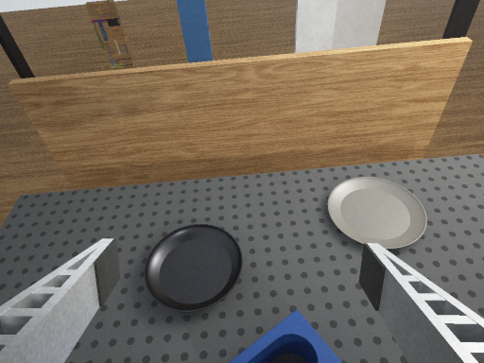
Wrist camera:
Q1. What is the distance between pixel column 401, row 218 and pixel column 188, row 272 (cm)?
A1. 33.3

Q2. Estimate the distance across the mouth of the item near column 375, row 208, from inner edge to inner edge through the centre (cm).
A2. 14.4

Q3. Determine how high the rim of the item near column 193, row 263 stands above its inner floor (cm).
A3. 1.5

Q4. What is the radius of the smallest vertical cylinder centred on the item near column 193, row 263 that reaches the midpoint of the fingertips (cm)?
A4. 20.1

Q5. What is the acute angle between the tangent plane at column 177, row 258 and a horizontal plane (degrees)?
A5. 0

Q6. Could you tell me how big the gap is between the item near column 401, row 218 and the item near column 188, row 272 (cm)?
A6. 15.0

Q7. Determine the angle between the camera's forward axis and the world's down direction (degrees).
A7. 46

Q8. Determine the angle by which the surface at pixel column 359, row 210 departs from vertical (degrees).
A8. 90

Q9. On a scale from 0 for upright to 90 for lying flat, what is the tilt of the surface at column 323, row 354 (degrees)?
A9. 89

